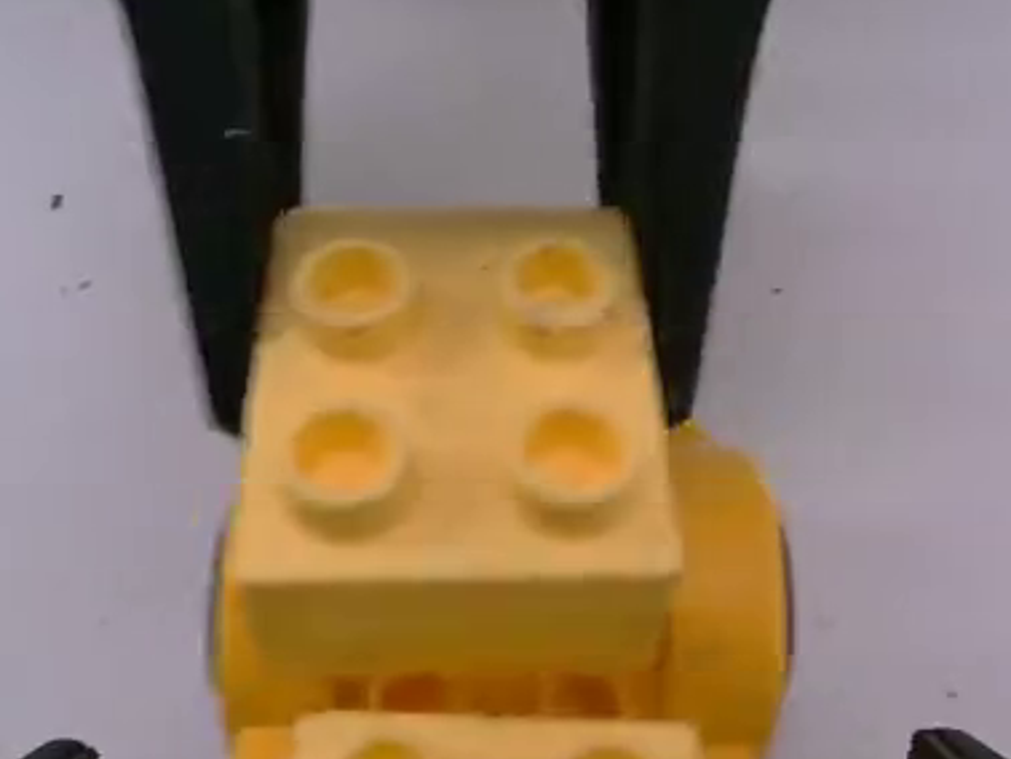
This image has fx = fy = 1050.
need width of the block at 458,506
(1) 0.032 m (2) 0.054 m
1
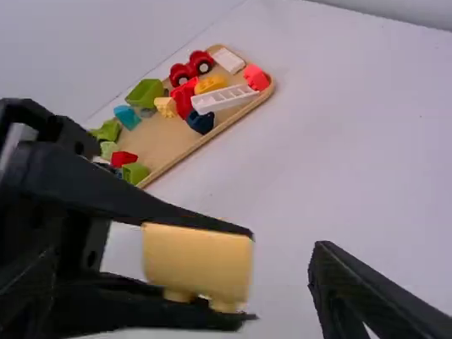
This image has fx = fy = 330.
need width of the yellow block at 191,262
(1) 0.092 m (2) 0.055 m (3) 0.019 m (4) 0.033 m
4
